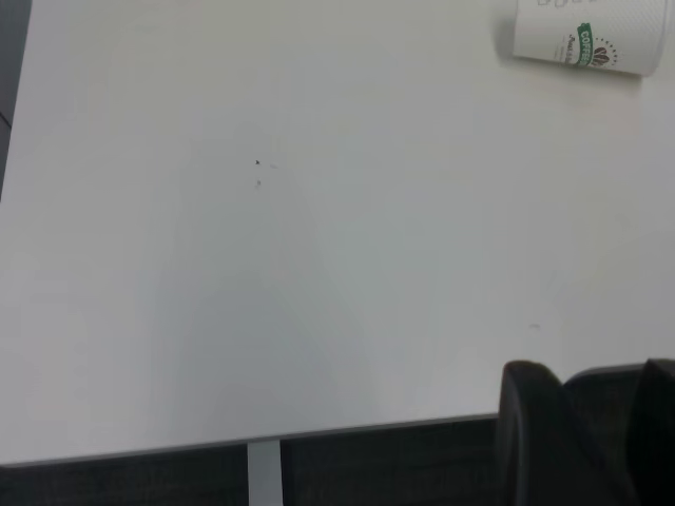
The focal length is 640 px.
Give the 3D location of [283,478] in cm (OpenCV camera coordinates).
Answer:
(-11.6, 41.2, 122.9)

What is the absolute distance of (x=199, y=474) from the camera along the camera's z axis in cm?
124.0

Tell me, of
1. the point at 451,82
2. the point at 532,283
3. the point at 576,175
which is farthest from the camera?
the point at 451,82

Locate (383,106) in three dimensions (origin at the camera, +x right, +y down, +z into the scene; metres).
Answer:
(0.036, -0.143, 0.602)

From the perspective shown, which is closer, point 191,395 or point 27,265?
point 191,395

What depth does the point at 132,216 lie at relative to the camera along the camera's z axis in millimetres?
556

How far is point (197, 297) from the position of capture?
52.2 centimetres

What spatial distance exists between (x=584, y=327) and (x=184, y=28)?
18.50 inches

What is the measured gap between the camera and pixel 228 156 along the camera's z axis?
58.1 centimetres

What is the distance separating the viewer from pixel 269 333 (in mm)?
507

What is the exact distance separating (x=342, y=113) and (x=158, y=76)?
0.596 feet

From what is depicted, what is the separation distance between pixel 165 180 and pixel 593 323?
0.377 meters

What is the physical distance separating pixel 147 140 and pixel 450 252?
292 mm

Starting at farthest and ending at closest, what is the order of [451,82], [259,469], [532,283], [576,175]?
[259,469], [451,82], [576,175], [532,283]

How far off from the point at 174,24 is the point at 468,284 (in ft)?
1.292

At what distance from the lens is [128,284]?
52.8 centimetres

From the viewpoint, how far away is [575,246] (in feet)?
1.754

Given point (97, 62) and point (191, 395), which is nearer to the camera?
point (191, 395)

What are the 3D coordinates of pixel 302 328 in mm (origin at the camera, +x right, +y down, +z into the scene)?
(-34, 54, 508)

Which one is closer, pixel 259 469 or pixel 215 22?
pixel 215 22

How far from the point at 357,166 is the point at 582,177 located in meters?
0.196

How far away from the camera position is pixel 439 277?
0.525 meters

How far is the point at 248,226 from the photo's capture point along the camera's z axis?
549mm
